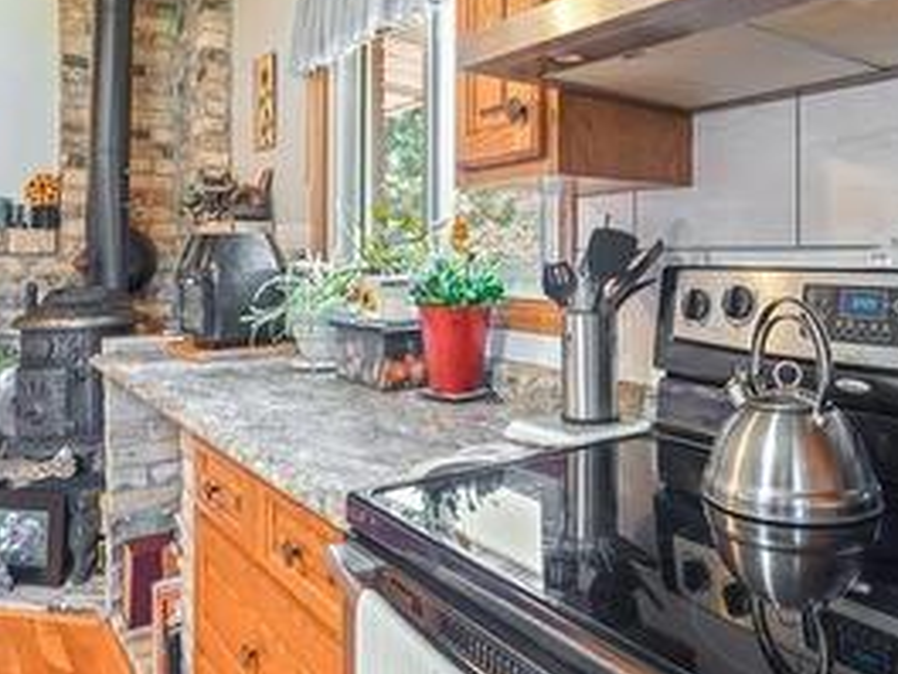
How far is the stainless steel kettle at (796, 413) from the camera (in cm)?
87.4
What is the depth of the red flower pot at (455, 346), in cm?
164.6
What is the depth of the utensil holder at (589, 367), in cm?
132.3
